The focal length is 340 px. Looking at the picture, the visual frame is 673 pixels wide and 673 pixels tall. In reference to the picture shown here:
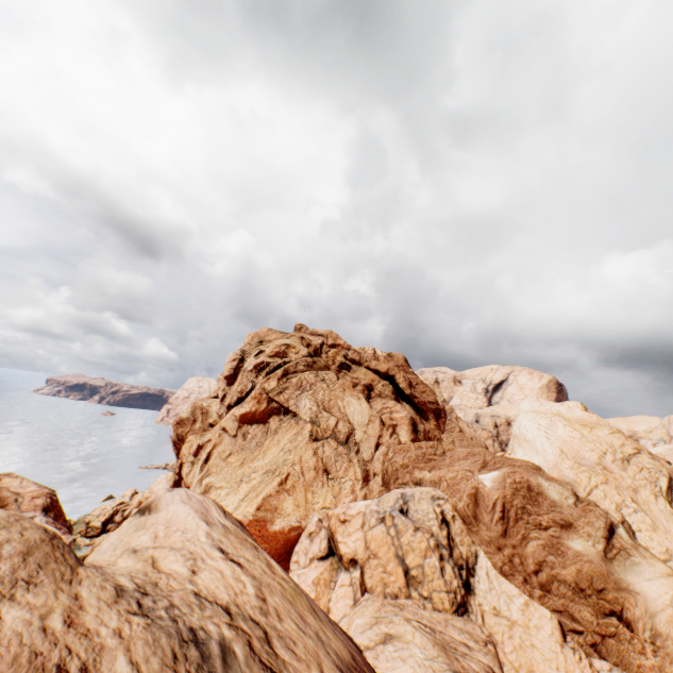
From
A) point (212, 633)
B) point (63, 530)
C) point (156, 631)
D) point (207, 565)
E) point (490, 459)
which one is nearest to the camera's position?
point (156, 631)

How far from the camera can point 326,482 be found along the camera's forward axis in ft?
105

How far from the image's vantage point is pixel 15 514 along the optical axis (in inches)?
108

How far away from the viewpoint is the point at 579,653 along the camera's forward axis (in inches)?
790

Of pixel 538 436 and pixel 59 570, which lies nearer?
pixel 59 570

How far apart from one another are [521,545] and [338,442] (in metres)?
17.4

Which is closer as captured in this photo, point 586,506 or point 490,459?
point 586,506

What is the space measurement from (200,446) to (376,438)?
62.0 ft

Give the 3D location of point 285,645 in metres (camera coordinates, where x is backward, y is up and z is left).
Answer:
(-2.95, -2.73, 0.45)

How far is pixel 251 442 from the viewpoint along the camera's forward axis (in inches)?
1413

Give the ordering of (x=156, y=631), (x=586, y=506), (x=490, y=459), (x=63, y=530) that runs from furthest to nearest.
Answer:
(x=63, y=530) > (x=490, y=459) > (x=586, y=506) > (x=156, y=631)

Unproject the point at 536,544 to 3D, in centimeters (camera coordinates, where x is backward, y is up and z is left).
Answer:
(-2323, -1448, -1369)

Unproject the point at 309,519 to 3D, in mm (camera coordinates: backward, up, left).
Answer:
(-29724, -16301, 2337)

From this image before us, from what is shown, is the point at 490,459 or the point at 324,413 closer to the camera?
the point at 490,459

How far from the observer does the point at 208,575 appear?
11.1 ft

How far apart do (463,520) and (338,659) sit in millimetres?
26906

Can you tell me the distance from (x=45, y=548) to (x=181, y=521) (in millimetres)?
1882

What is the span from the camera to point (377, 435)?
37709 millimetres

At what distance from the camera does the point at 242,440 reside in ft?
118

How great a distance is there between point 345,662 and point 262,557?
138 cm

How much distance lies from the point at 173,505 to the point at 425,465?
3175cm

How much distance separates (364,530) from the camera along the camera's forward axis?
25.4 m

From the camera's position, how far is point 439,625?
7.78m
